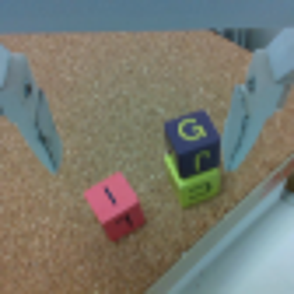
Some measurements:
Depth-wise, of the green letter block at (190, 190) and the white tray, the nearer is the green letter block.
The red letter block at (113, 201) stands 3.8 centimeters high.
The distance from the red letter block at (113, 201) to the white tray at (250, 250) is 18.4 centimeters.
